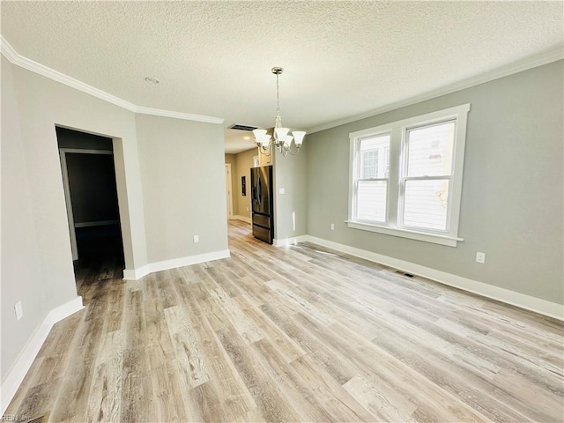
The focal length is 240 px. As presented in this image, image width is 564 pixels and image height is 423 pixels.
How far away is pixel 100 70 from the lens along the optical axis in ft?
7.52

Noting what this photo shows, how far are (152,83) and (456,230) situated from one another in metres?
3.98

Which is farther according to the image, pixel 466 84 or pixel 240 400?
pixel 466 84

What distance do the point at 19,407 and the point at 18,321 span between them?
1.89ft

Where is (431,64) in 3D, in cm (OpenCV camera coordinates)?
(147, -144, 232)

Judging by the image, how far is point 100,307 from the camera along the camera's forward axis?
8.71ft

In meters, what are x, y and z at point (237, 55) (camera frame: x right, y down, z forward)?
(-0.39, -1.37, 2.09)

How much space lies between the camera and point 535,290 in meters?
2.42

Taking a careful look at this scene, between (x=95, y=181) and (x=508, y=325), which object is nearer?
(x=508, y=325)

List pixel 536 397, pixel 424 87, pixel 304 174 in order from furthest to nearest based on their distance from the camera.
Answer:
pixel 304 174
pixel 424 87
pixel 536 397

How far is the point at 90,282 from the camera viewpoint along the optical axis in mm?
3305

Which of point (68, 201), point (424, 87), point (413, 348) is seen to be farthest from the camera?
point (68, 201)

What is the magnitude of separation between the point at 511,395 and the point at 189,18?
3257mm

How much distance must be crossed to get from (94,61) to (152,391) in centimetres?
272

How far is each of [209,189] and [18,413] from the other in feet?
10.3

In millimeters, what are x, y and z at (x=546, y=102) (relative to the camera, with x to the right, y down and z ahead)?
(2533, -1041, 2262)

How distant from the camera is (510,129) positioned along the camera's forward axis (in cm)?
248

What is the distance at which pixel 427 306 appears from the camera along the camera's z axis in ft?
8.45

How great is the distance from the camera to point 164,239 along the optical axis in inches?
149

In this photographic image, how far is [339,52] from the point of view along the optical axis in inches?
81.4

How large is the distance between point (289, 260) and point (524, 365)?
2.96 metres

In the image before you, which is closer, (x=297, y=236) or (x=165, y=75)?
(x=165, y=75)

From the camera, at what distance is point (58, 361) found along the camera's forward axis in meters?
1.83
